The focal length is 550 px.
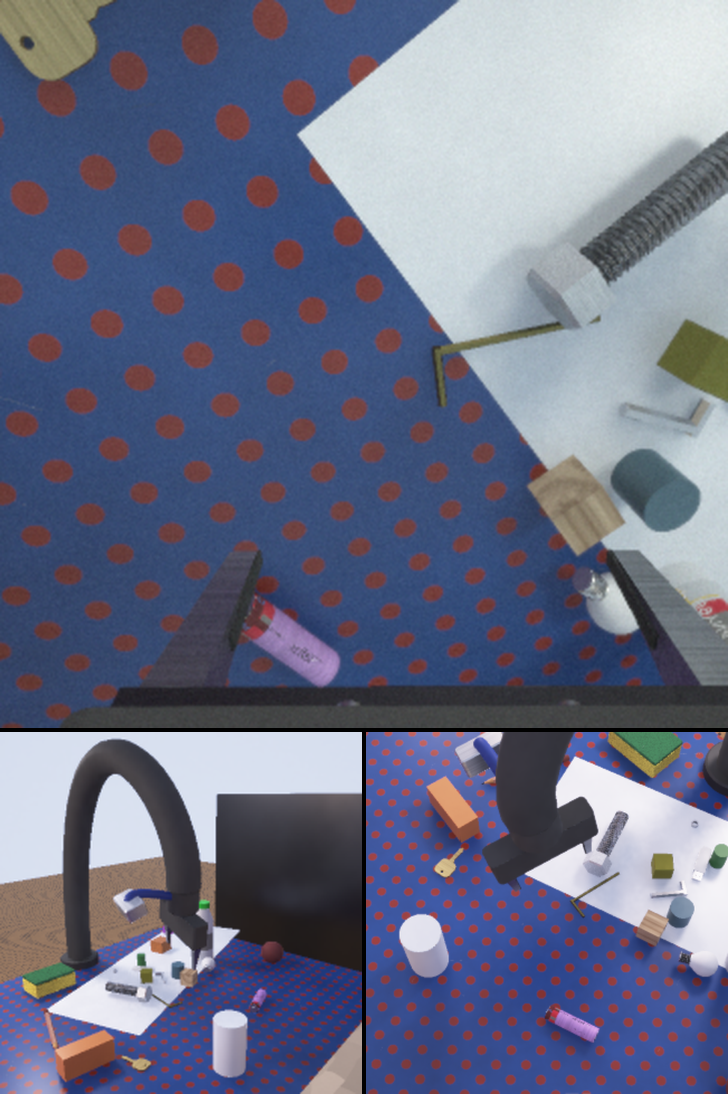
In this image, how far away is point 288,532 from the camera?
27.1 cm

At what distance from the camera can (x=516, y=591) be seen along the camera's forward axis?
0.312 m

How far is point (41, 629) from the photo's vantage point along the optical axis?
0.271 metres

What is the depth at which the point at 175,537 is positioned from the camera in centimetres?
26.2

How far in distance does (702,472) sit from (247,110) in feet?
0.955

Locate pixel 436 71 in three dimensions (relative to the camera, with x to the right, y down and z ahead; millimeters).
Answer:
(27, -106, 201)

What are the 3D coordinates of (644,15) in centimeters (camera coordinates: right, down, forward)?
(10.6, -13.1, 20.3)

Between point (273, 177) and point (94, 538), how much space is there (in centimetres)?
17.9

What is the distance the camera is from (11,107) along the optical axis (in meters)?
0.188

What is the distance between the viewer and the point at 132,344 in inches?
8.82

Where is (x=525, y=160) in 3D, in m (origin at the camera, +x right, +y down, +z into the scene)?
(0.064, -0.081, 0.218)

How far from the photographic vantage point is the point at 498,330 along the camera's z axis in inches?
9.66

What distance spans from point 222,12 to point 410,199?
89 mm

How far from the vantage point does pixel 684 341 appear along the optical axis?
253 millimetres

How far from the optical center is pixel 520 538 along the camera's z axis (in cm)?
29.7
